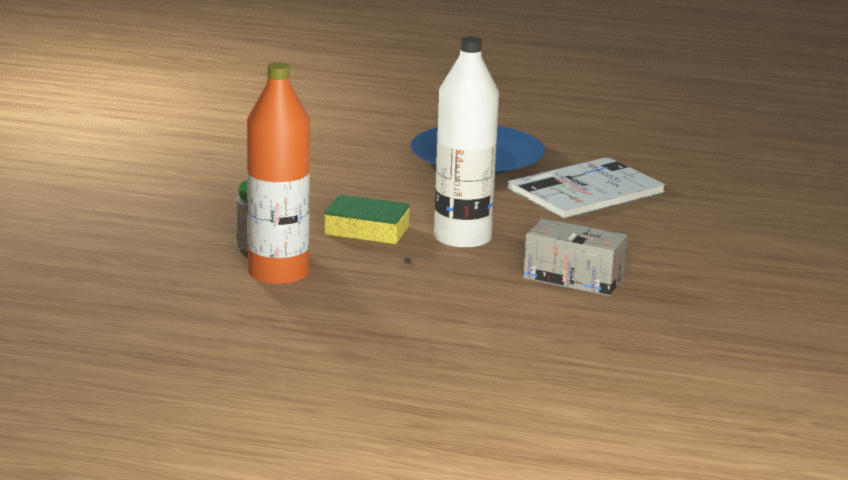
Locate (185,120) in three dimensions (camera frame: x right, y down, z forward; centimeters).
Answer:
(-41.8, -20.9, 325.8)

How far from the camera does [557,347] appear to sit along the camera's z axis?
8.188 feet

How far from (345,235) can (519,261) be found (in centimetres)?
26.9

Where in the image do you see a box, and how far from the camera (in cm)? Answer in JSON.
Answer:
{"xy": [575, 256], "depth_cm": 264.7}

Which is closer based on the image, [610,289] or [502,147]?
[610,289]

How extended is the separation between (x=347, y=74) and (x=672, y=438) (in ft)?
4.687

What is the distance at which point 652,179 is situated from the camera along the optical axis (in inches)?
119.42

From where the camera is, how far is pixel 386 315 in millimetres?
2569

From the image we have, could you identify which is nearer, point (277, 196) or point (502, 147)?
point (277, 196)

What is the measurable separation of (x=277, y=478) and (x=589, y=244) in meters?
0.680

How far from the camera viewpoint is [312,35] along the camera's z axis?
146.98 inches

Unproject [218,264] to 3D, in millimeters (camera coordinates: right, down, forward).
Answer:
(-299, 36, 2707)

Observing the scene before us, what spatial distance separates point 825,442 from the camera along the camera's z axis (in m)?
2.282

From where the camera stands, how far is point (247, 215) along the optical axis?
8.899 feet

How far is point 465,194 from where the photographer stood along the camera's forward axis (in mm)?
2758

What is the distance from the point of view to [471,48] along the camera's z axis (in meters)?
2.698

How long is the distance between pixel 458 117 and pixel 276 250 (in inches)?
13.10

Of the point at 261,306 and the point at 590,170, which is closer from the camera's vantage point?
the point at 261,306

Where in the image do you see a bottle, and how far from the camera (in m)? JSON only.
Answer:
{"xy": [278, 182], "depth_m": 2.592}
